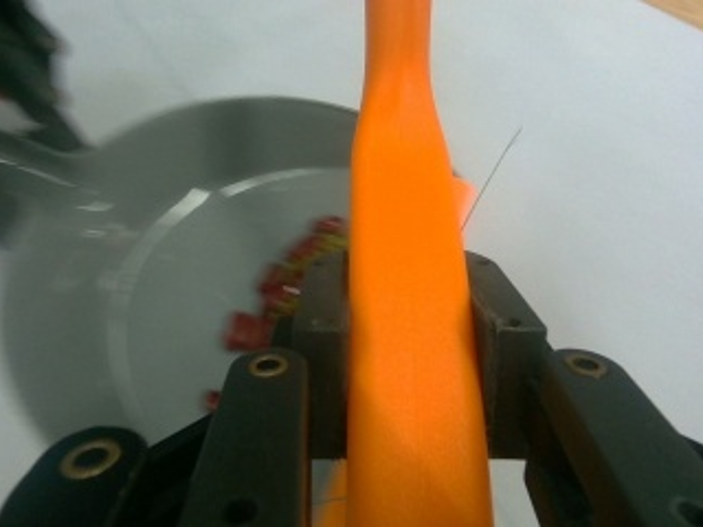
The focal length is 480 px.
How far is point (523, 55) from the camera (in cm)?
28.9
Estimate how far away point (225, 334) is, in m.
0.188
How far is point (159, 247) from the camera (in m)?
0.213
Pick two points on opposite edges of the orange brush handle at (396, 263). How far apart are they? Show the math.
Physical size: about 2.2 cm
Edge pixels: (350, 263), (464, 263)
Apparent size = 464 - 350 = 114 px
